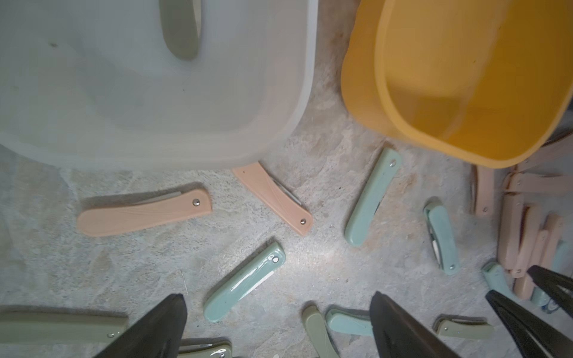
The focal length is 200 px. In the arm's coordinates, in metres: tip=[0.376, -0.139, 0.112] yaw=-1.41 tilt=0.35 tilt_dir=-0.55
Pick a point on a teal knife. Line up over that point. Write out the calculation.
Teal knife: at (259, 269)
Spot straight below the gripper: (255, 220)
Gap right in the picture ≈ 0.001 m
Gap up in the picture ≈ -0.043 m
Picture right, in the arm's axes = (cos(yaw), sin(yaw)) = (cos(-1.41), sin(-1.41)) = (0.160, -0.987)
Picture up, in the arm's axes = (-sin(yaw), cos(yaw)) = (0.987, 0.160)
Move = gap right · picture right + gap up · picture up = 0.001 · (0.160, -0.987) + (-0.043) · (0.987, 0.160) = (-0.042, -0.008) m
New position = tip + move = (0.376, -0.139) + (-0.042, -0.008) = (0.334, -0.147) m
Length of the move = √((-0.042)² + (-0.008)²) = 0.043 m
Lined up already (within 0.02 m)? 0.043 ≥ 0.02, so no
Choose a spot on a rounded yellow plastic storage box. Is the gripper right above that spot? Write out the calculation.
Rounded yellow plastic storage box: at (458, 72)
Spot straight below the gripper: (255, 220)
Gap right in the picture ≈ 0.194 m
Gap up in the picture ≈ 0.130 m
Picture right, in the arm's axes = (cos(yaw), sin(yaw)) = (cos(-1.41), sin(-1.41)) = (0.160, -0.987)
Picture up, in the arm's axes = (-sin(yaw), cos(yaw)) = (0.987, 0.160)
Move = gap right · picture right + gap up · picture up = 0.194 · (0.160, -0.987) + 0.130 · (0.987, 0.160) = (0.159, -0.171) m
New position = tip + move = (0.376, -0.139) + (0.159, -0.171) = (0.535, -0.310) m
Length of the move = √(0.159² + (-0.171)²) = 0.233 m
Lined up (within 0.02 m)? 0.233 ≥ 0.02, so no
